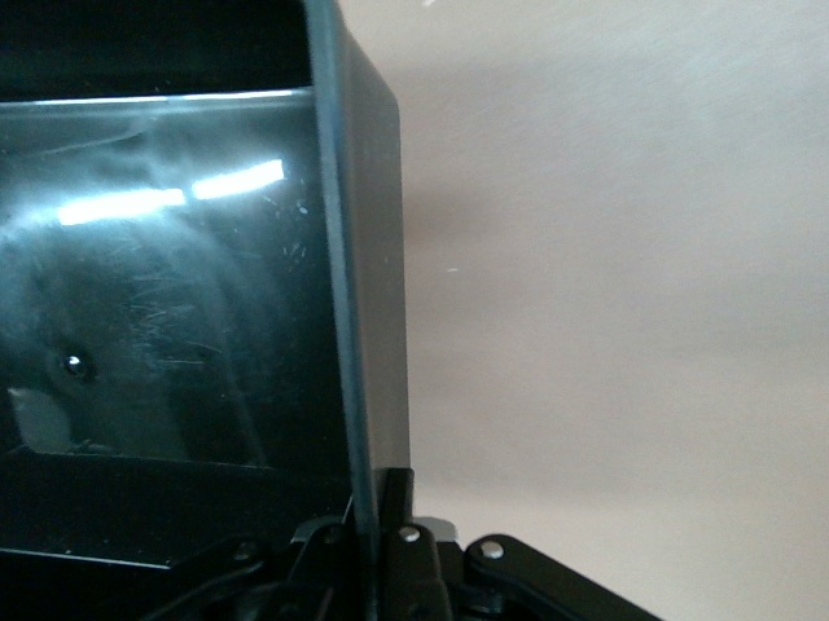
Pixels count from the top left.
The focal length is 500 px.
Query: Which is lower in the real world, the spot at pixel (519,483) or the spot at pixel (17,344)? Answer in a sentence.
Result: It's the spot at pixel (519,483).
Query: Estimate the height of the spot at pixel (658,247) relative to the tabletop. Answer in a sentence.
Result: Its height is 0.0 cm.
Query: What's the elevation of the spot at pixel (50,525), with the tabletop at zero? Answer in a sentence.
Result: It's 10.9 cm up.
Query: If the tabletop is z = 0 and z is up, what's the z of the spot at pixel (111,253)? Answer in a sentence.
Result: Its height is 8.0 cm.
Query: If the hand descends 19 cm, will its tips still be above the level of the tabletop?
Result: No
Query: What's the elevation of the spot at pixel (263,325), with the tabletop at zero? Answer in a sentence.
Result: Its height is 8.0 cm.
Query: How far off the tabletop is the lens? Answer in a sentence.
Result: It's 27.8 cm up.
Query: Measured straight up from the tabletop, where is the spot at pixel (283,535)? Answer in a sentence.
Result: It's 10.7 cm up.
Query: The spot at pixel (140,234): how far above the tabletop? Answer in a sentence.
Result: It's 8.1 cm up.
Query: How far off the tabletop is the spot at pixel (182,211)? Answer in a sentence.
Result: Its height is 8.1 cm.
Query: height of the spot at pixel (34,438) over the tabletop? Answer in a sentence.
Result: Its height is 7.7 cm.
